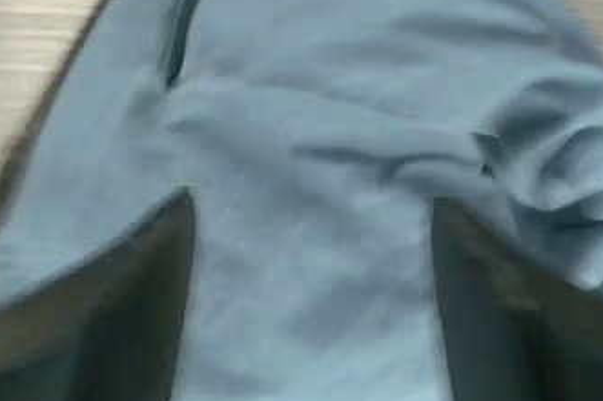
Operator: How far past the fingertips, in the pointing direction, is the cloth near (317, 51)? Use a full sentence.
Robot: Only counting the approach direction, the cloth near (317, 51) is forward of the fingertip plane by 3.7 inches.
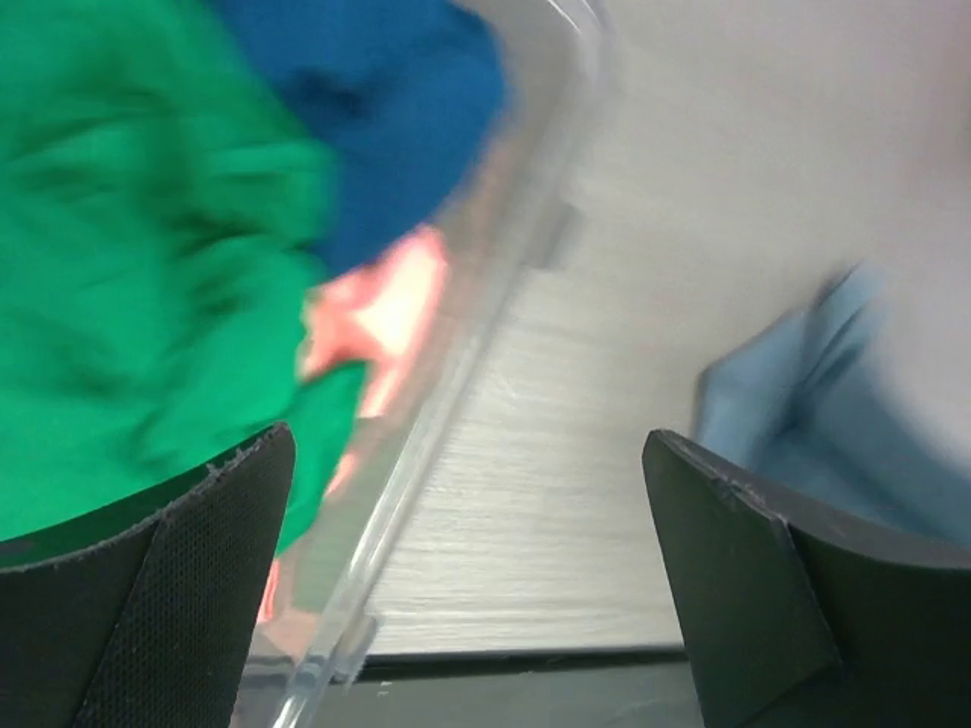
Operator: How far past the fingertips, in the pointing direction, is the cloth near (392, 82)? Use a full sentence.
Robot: Only counting the approach direction, the cloth near (392, 82) is forward of the fingertip plane by 7.0 inches.
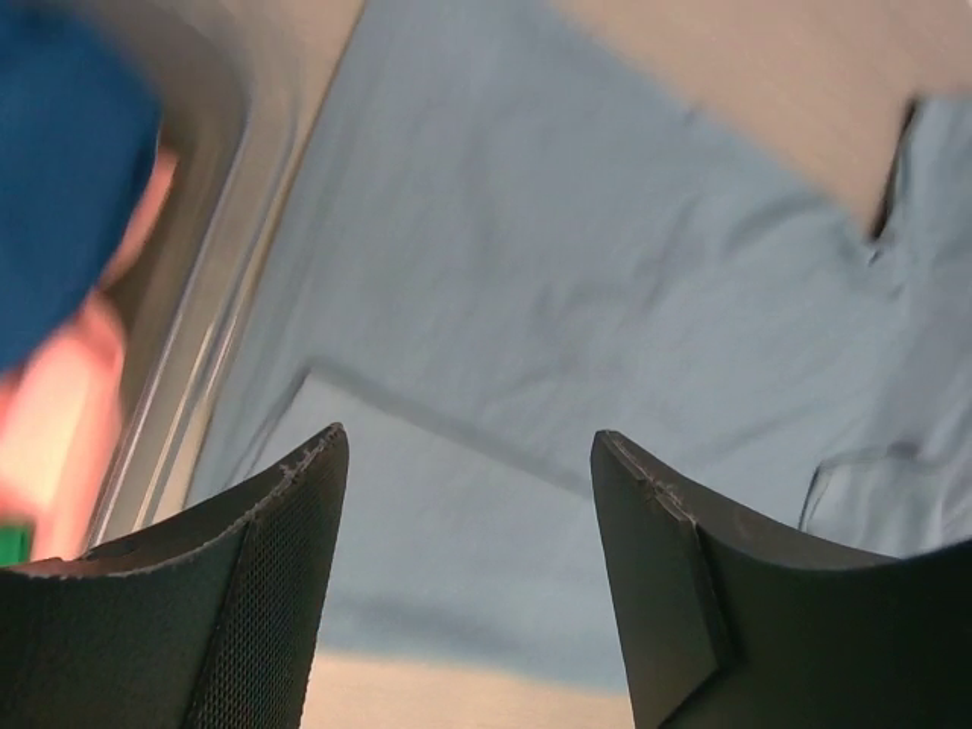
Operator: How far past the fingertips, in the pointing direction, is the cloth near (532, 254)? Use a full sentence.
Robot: Only counting the approach direction, the cloth near (532, 254) is forward of the fingertip plane by 6.7 inches.
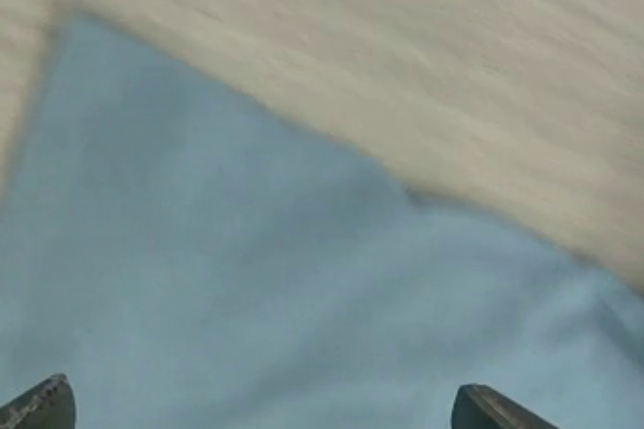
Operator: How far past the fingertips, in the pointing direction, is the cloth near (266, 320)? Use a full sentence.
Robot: Only counting the approach direction, the cloth near (266, 320) is forward of the fingertip plane by 5.5 inches.
